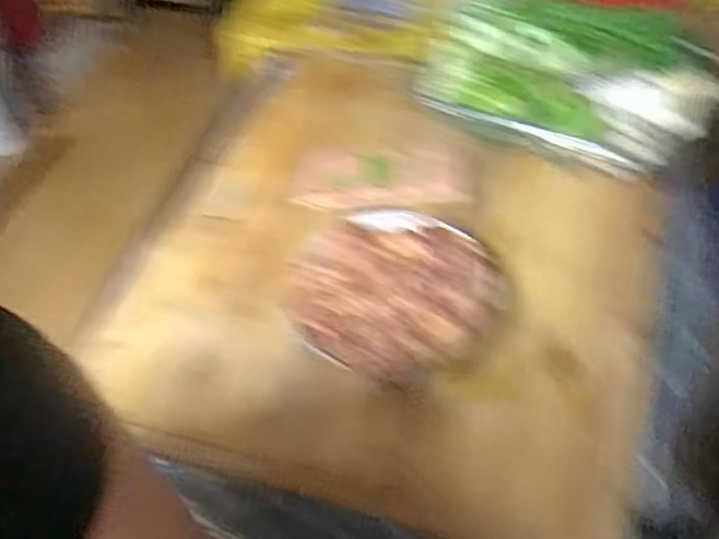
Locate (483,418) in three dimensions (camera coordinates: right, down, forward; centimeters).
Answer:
(9.7, 11.7, 55.1)

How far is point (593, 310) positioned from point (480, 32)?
0.37 m

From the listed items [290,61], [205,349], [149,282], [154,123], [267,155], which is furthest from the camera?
[154,123]

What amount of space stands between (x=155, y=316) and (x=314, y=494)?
241mm

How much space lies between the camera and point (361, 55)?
0.94 m

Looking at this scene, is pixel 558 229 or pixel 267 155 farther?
pixel 267 155

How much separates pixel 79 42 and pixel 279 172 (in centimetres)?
161.3

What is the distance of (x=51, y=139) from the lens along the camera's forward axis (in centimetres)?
211.9

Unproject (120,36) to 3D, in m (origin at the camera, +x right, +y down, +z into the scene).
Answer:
(-0.698, -0.683, 2.164)

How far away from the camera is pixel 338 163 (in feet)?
2.52

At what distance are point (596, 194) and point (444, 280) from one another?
0.20 meters

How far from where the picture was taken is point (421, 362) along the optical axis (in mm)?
565

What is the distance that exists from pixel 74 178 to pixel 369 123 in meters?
1.59

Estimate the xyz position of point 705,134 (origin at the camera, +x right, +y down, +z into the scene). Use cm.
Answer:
(34.9, -13.6, 70.7)

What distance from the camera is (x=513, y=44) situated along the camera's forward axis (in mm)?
801

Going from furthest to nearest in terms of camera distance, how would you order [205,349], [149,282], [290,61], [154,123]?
1. [154,123]
2. [290,61]
3. [149,282]
4. [205,349]

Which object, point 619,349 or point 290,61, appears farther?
point 290,61

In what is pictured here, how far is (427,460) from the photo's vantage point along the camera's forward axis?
53.2cm

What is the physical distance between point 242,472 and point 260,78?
0.56 meters

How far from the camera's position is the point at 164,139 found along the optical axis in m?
2.20

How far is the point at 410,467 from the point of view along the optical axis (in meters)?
0.53

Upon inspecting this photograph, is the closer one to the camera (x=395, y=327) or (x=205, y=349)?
(x=395, y=327)

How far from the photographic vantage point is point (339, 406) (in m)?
0.57
